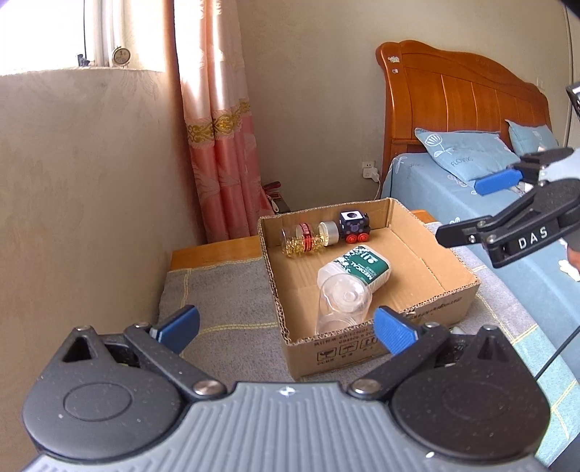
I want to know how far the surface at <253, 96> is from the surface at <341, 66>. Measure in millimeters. roughly 474 mm
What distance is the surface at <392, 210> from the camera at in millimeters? roughly 469 mm
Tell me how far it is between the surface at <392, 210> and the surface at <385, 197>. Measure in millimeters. roughly 950 mm
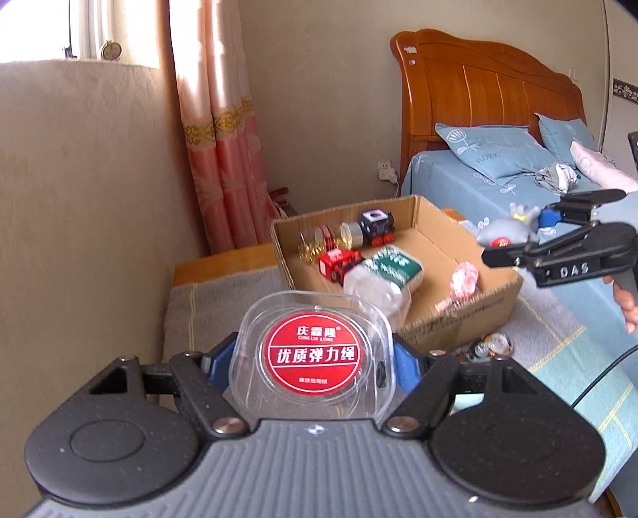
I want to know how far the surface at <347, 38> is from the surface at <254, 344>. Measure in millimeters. roughly 1425 mm
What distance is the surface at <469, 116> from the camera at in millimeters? roughly 1197 mm
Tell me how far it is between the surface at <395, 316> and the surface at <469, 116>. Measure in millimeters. roughly 1384 mm
